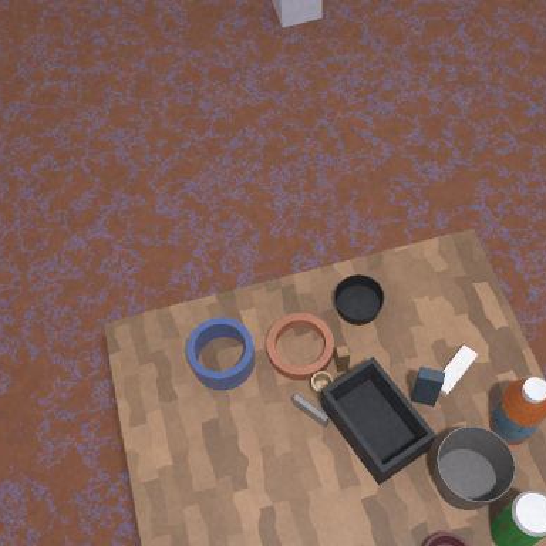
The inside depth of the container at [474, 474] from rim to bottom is 8 cm.
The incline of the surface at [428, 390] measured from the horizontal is 90°.
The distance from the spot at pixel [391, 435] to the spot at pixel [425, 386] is 9 cm.
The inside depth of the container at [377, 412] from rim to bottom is 6 cm.
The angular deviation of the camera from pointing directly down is 29°.
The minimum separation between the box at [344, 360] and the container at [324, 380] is 2 cm.
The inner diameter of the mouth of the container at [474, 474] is 10 cm.
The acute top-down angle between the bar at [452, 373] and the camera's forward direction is 45°.
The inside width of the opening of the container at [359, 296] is 7 cm.
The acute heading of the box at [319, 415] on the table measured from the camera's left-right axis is 38°.
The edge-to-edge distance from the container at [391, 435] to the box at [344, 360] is 2 cm.
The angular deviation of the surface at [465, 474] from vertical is 90°.
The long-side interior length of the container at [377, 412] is 12 cm.
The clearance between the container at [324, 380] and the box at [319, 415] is 2 cm.
